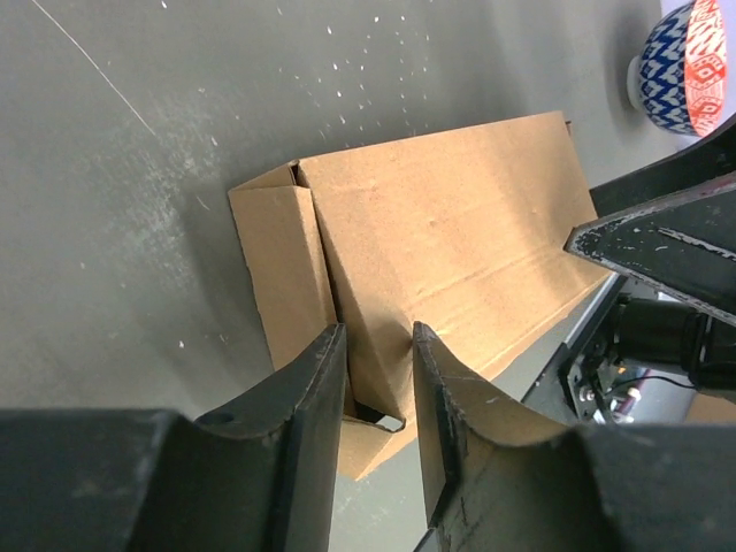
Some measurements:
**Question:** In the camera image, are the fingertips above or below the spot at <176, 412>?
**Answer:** above

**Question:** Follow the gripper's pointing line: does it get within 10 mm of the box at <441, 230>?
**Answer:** no

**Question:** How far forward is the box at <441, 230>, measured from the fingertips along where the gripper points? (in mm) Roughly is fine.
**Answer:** 41

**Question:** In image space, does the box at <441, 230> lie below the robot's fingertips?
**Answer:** no

